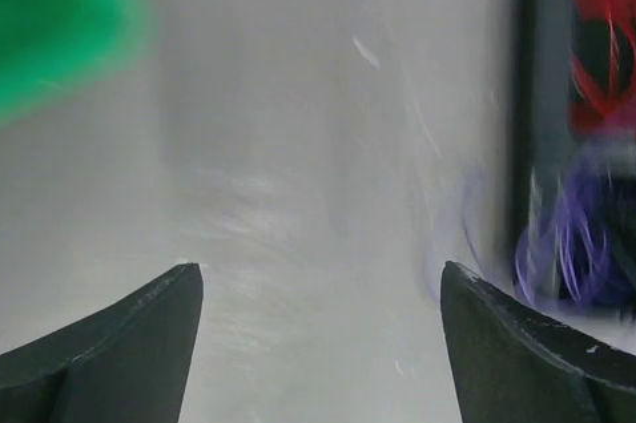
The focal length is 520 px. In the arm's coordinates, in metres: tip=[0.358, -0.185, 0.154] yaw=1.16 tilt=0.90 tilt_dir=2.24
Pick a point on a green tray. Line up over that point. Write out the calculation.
Green tray: at (21, 3)
Going straight down, the gripper lands at: (185, 223)
Offset right in the picture: about -0.070 m
Offset up in the picture: about 0.100 m
Picture right, in the arm's axes = (cos(yaw), sin(yaw)) = (cos(1.16), sin(1.16)) = (0.399, 0.917)
Picture up, in the arm's axes = (-sin(yaw), cos(yaw)) = (-0.917, 0.399)
Move = offset right * picture right + offset up * picture up = -0.070 * (0.399, 0.917) + 0.100 * (-0.917, 0.399) = (-0.120, -0.024) m
Goal = tip + move = (0.358, -0.185) + (-0.120, -0.024) = (0.238, -0.209) m
Length of the move = sqrt((-0.120)^2 + (-0.024)^2) = 0.122 m
Lined up before the move (within 0.02 m)? 0.122 >= 0.02, so no
